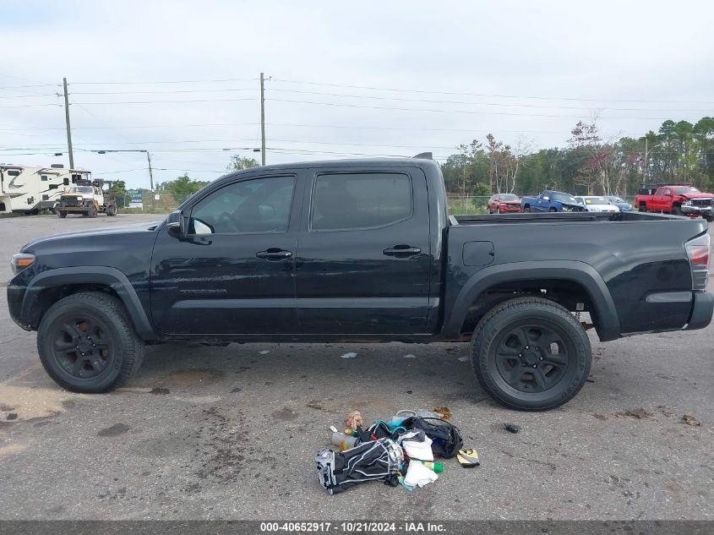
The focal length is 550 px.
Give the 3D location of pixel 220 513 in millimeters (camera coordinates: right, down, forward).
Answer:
(-702, 1269, 2855)

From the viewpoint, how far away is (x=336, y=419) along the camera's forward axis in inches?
156

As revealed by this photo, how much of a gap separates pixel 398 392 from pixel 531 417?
1052 millimetres

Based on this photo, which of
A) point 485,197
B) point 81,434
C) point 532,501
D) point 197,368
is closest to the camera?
point 532,501

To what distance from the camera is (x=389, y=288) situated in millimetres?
4121

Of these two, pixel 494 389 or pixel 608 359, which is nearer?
pixel 494 389

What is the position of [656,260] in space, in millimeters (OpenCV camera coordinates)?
(2133, -48, 3943)

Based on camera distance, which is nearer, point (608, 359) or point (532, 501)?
point (532, 501)

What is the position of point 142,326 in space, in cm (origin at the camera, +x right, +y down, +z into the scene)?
(-170, 47, 437)

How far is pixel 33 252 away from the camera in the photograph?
451 centimetres

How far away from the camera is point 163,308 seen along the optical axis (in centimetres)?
432

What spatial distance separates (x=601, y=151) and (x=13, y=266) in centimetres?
5448

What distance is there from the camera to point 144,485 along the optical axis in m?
3.13

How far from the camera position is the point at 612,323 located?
3986 millimetres

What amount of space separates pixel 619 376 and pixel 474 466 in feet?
7.36

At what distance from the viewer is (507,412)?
161 inches

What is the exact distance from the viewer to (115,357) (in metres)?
4.40

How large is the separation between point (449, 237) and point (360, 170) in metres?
0.87

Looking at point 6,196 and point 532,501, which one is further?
point 6,196

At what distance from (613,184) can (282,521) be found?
59971 millimetres

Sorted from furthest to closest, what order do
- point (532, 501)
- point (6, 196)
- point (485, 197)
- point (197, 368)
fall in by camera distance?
point (485, 197), point (6, 196), point (197, 368), point (532, 501)

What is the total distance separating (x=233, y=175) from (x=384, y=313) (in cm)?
161

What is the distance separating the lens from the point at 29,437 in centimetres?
376
